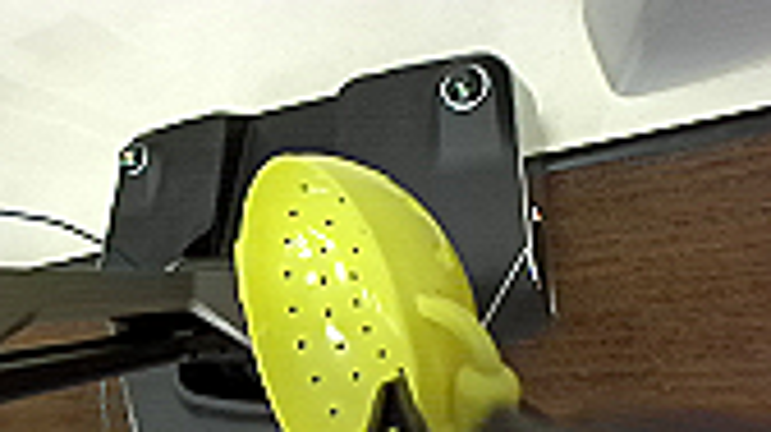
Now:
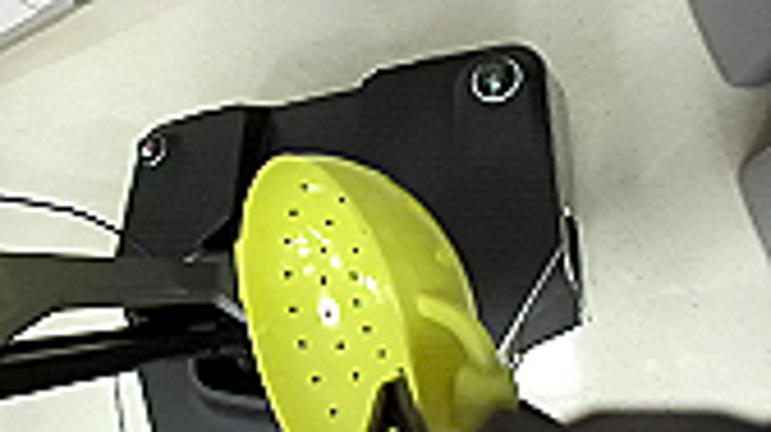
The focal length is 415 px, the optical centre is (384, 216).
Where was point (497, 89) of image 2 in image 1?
[466, 97]
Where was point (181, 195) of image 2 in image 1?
[162, 204]
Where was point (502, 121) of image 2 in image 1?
[472, 128]
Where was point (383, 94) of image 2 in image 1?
[358, 102]
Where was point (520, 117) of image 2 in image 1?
[489, 122]
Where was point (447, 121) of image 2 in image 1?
[420, 130]
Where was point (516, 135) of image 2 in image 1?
[484, 142]
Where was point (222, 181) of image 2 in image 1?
[203, 190]
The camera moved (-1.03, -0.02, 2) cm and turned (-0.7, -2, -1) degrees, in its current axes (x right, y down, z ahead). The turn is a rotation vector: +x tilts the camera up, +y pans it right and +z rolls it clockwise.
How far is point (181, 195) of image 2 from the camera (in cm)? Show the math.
Same point in image 1: (162, 204)
Lens distortion: small
With the camera's turn undone = (162, 204) rotated by (0.7, 2, 1) degrees = (180, 195)
Shift in x = 180 - 181 = -1 px, too small to triangulate
Estimated depth ~ 62.4 cm
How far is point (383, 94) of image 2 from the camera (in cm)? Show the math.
Same point in image 1: (358, 102)
Lens distortion: small
With the camera's turn undone = (358, 102) rotated by (0.7, 2, 1) degrees = (374, 96)
Shift in x = 374 - 383 = -9 px, too small to triangulate
Estimated depth ~ 52.2 cm
